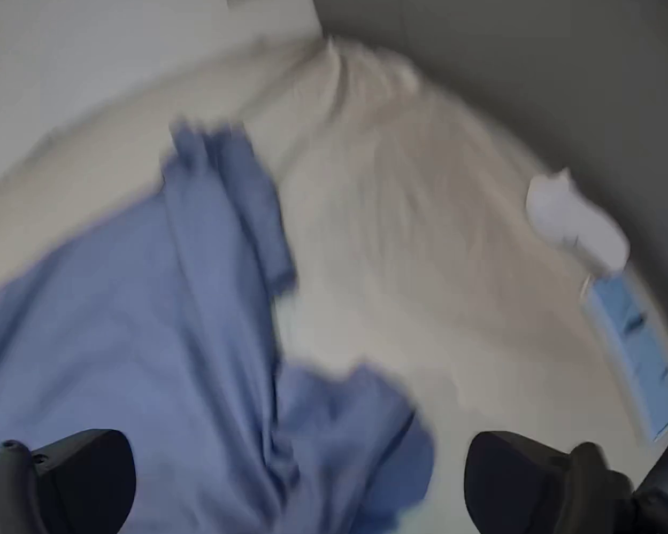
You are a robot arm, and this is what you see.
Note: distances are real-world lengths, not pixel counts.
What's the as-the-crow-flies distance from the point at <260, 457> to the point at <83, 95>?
roughly 59.4 in
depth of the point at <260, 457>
Approximately 6.6 in.
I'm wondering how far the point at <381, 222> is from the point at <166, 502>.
Straight line: 12.0 in.
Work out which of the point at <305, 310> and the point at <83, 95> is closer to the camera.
Going with the point at <305, 310>.
